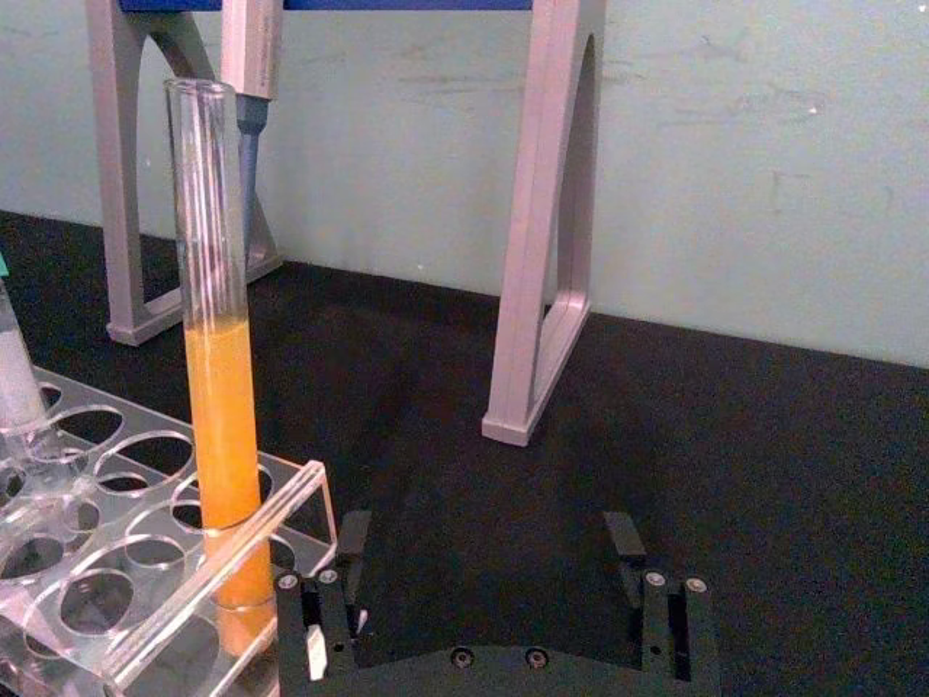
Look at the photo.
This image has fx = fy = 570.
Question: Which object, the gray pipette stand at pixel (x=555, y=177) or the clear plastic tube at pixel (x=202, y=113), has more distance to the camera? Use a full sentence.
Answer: Of the gray pipette stand at pixel (x=555, y=177) and the clear plastic tube at pixel (x=202, y=113), the more remote from the camera is the gray pipette stand.

